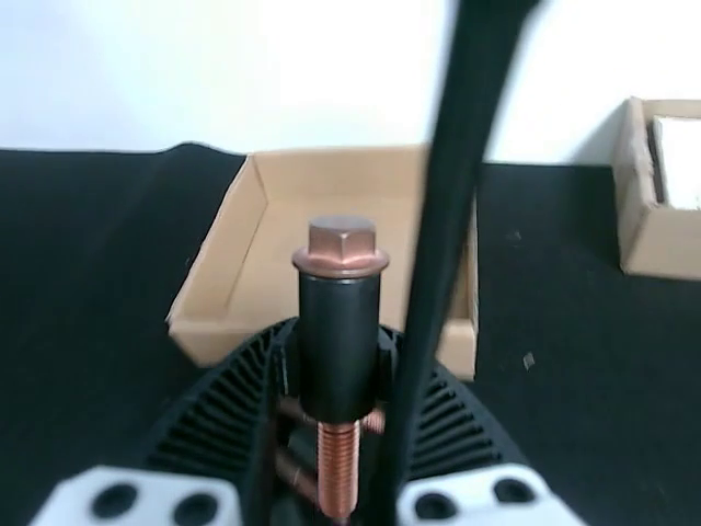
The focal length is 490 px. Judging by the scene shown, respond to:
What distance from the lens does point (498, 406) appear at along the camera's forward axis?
0.766 feet

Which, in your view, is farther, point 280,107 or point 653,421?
point 280,107

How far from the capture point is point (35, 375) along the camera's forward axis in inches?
11.51

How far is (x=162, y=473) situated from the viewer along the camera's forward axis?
7.7 cm

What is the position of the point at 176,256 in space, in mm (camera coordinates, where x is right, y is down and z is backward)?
(-128, -4, -342)

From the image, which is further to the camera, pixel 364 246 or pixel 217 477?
pixel 364 246

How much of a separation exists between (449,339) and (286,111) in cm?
23.3

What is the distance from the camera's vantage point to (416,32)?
308 mm

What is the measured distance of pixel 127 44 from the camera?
1.198ft

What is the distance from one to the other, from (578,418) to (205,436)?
191 millimetres

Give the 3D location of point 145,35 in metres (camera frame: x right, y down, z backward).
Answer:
(-0.156, -0.164, -0.356)

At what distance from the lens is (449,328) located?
220mm

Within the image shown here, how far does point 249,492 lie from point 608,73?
1.030 feet

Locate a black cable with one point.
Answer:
[455,185]

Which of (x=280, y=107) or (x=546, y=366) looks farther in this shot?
(x=280, y=107)

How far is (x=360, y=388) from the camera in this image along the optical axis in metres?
0.113

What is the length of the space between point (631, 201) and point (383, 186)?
0.150m

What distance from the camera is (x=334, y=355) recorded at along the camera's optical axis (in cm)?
10.8
